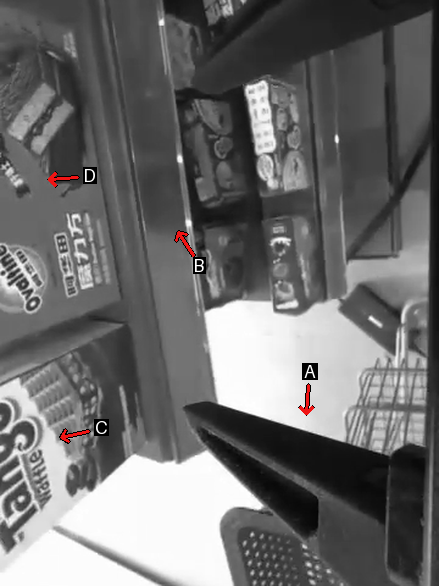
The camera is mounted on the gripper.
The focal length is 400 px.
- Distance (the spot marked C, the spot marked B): 0.138 m
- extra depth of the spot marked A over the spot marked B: 0.956 m
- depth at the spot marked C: 0.226 m
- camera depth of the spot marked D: 0.214 m
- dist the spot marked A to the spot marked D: 1.141 m
